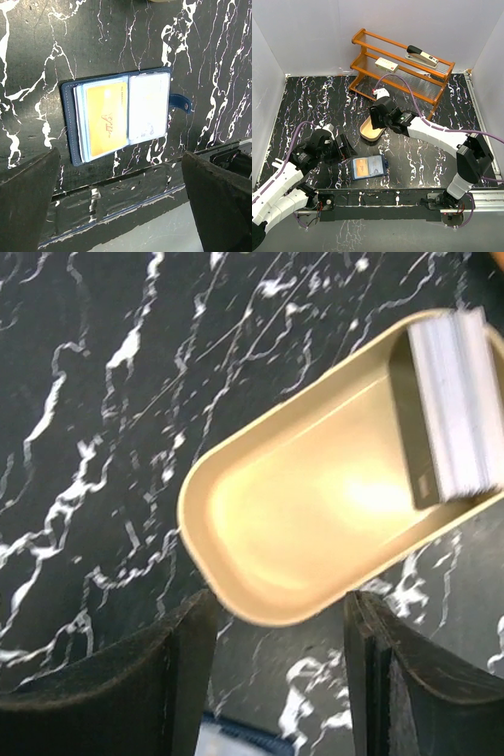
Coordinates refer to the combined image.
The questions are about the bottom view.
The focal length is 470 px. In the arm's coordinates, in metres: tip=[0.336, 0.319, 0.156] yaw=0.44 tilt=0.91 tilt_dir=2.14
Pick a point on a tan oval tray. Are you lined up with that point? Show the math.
Tan oval tray: pixel (304, 506)
Going straight down, the gripper lands at: (321, 577)
Offset right in the image ≈ -0.011 m
Offset up in the image ≈ 0.043 m
Image right, in the arm's axes = (cos(yaw), sin(yaw)) = (cos(0.44), sin(0.44)) = (0.905, 0.426)
Image up, in the arm's axes = (-sin(yaw), cos(yaw)) = (-0.426, 0.905)
Move = offset right · image right + offset up · image up = -0.011 · (0.905, 0.426) + 0.043 · (-0.426, 0.905) = (-0.028, 0.034) m
Target = tip + move = (0.336, 0.319) + (-0.028, 0.034) = (0.308, 0.353) m
Distance to move = √((-0.028)² + 0.034²) = 0.044 m
Lined up (within 0.02 m)? 0.044 ≥ 0.02, so no
